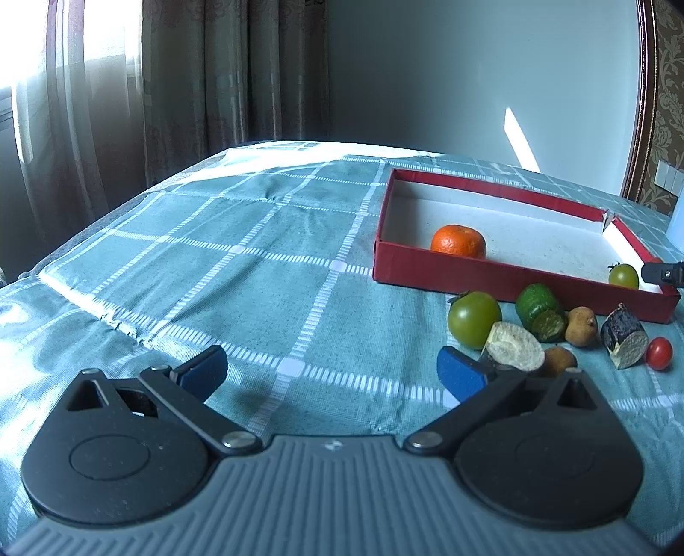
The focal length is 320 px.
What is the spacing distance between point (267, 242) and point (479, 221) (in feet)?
0.74

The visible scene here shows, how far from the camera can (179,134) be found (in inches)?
30.32

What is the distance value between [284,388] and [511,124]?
3.830ft

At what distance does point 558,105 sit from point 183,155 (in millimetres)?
1233

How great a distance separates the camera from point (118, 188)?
0.65 m

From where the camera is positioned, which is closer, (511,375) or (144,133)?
(511,375)

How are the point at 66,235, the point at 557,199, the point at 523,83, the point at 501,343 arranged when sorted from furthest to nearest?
1. the point at 523,83
2. the point at 66,235
3. the point at 557,199
4. the point at 501,343

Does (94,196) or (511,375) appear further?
(94,196)

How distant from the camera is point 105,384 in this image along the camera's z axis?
7.3 centimetres

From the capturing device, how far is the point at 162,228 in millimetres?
309

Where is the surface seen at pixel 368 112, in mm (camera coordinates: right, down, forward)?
(140, -638, 1172)

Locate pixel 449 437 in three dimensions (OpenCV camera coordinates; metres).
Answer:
(0.026, 0.037, 0.060)

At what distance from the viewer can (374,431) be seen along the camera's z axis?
0.13 meters

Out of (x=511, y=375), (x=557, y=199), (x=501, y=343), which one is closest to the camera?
(x=511, y=375)

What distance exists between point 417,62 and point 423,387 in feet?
3.95

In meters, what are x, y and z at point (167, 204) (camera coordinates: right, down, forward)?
(-0.209, -0.084, 0.359)

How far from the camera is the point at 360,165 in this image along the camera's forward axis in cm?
48.4

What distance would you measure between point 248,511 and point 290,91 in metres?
1.26

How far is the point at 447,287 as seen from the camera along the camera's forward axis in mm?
218

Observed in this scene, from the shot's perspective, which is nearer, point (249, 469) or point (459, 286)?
point (249, 469)

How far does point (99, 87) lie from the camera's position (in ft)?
1.70

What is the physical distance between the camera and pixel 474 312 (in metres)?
0.17

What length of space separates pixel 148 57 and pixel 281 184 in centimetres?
57.8
